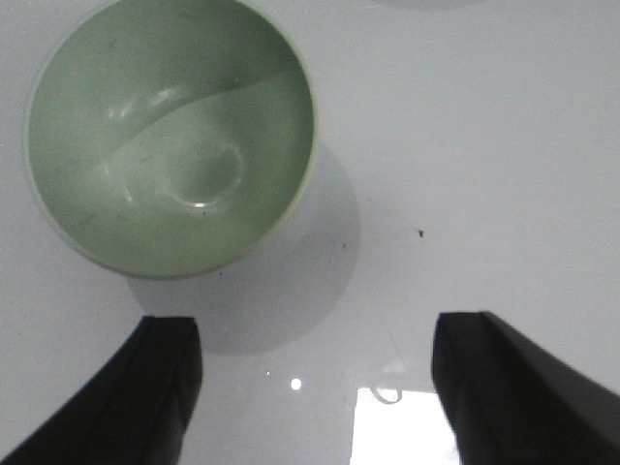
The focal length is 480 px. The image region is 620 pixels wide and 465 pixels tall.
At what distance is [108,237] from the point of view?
23.4 cm

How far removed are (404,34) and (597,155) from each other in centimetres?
13.1

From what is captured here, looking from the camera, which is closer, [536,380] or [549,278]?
[536,380]

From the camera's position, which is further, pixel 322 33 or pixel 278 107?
pixel 322 33

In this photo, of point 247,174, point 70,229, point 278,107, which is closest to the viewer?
point 70,229

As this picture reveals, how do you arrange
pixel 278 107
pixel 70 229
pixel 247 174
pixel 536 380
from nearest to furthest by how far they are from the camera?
pixel 536 380 < pixel 70 229 < pixel 278 107 < pixel 247 174

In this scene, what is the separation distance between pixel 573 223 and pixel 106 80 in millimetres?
267

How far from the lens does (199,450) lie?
0.258 metres

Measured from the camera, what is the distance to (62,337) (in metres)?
0.266

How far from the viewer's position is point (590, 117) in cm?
27.8

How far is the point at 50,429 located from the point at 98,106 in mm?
214

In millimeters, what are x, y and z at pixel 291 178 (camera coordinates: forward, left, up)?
(247, 8, 22)

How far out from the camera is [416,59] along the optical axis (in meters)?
0.285

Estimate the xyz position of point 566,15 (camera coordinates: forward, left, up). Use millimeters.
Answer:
(287, -155, 122)

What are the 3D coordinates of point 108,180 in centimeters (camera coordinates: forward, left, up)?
(26.5, 10.9, 2.2)

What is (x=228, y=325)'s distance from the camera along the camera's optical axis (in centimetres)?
26.6

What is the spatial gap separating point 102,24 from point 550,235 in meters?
0.260

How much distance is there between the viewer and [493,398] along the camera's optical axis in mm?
85

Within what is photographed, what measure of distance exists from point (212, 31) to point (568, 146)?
0.208 metres

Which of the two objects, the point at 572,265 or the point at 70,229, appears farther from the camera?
the point at 572,265

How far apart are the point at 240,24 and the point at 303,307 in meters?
0.152

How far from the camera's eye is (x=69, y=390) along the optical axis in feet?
0.862

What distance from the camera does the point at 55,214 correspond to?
220 millimetres
